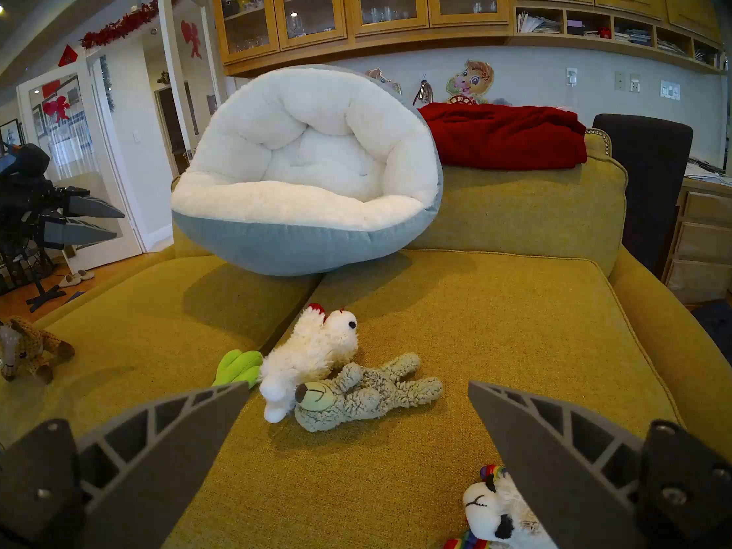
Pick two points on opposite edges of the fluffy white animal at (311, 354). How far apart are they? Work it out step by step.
Actual size ≈ 15.7 cm
Endpoints: (264, 413), (347, 311)
Size in the image = √((347 - 264)² + (413 - 311)²) = 132 px
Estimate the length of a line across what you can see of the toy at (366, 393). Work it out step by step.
Actual size ≈ 5.2 cm
Endpoints: (360, 365), (372, 417)
Size in the image = √((372 - 360)² + (417 - 365)²) = 53 px
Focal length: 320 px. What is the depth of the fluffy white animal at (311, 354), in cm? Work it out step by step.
Distance from the camera = focal length × actual size / size in the image = 320 × 15.7 / 132 = 38.1 cm
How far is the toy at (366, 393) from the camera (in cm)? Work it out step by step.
Distance from the camera = focal length × actual size / size in the image = 320 × 5.2 / 53 = 31.4 cm
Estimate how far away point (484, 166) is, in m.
0.694
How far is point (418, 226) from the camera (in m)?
0.555
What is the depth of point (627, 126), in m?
1.016
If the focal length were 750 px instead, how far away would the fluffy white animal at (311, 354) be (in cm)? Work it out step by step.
Distance from the camera = focal length × actual size / size in the image = 750 × 15.7 / 132 = 89.2 cm
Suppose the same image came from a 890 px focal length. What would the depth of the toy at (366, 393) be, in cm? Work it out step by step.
Distance from the camera = focal length × actual size / size in the image = 890 × 5.2 / 53 = 87.3 cm
